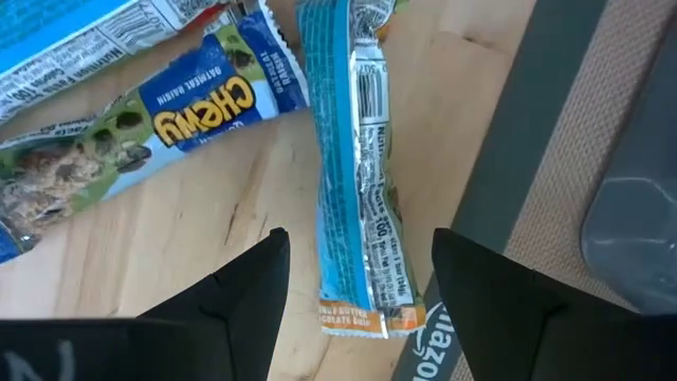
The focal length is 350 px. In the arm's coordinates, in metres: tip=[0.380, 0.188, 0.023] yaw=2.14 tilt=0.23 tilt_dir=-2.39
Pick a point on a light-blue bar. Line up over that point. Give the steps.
Light-blue bar: pixel (360, 181)
Spot straight below the gripper: (369, 240)
Error right in the picture ~ -0.004 m
Error up in the picture ~ 0.020 m
Picture right, in the arm's axes = (cos(yaw), sin(yaw)) = (cos(2.14), sin(2.14)) = (-0.539, 0.842)
Picture up, in the arm's axes = (-sin(yaw), cos(yaw)) = (-0.842, -0.539)
Move = error right * picture right + error up * picture up = -0.004 * (-0.539, 0.842) + 0.020 * (-0.842, -0.539) = (-0.015, -0.014) m
New position = tip + move = (0.380, 0.188) + (-0.015, -0.014) = (0.365, 0.174) m
Distance to move = sqrt((-0.015)**2 + (-0.014)**2) = 0.021 m
Lined up to begin with (within 0.02 m)? 0.021 >= 0.02, so no
